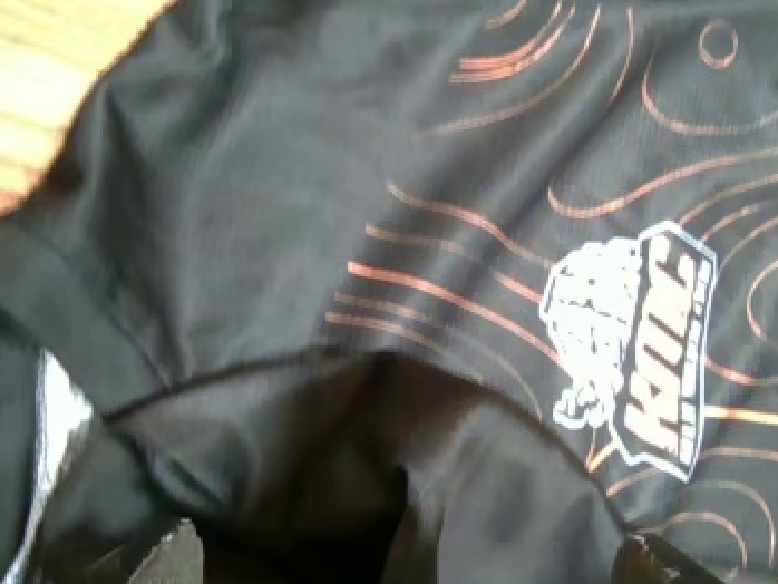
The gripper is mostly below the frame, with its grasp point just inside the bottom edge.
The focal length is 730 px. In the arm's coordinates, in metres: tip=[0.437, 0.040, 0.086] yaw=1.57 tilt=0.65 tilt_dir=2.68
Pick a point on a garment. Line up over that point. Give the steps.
Garment: pixel (547, 244)
Where the gripper would land: (293, 478)
Error right in the picture ≈ 0.074 m
Error up in the picture ≈ 0.065 m
Picture right, in the arm's axes = (cos(yaw), sin(yaw)) = (cos(1.57), sin(1.57)) = (0.001, 1.000)
Picture up, in the arm's axes = (-sin(yaw), cos(yaw)) = (-1.000, 0.001)
Move = error right × picture right + error up × picture up = 0.074 × (0.001, 1.000) + 0.065 × (-1.000, 0.001) = (-0.065, 0.074) m
Goal = tip + move = (0.437, 0.040) + (-0.065, 0.074) = (0.372, 0.114) m
Distance to move = √((-0.065)² + 0.074²) = 0.098 m
Lined up to begin with (within 0.02 m)? 0.098 ≥ 0.02, so no
